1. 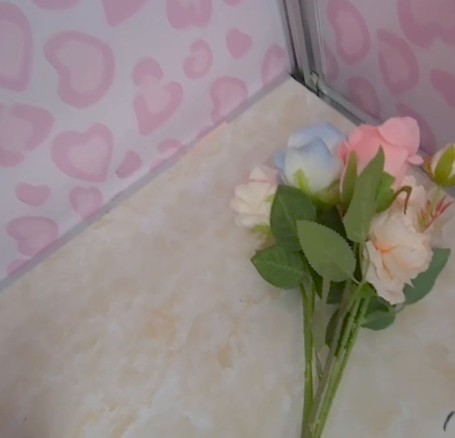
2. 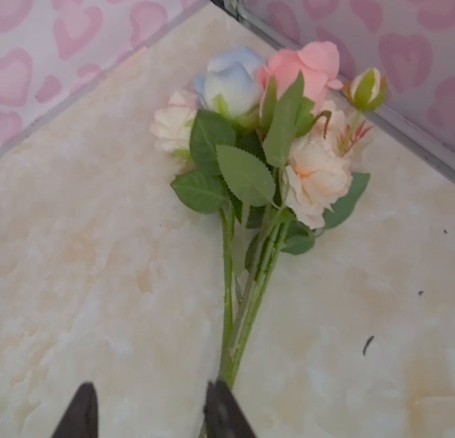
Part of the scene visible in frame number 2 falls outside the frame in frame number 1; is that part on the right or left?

Right.

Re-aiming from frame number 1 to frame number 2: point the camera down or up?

Down.

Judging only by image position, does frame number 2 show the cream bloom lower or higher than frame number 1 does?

Higher.

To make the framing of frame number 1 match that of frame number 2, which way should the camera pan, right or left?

Right.

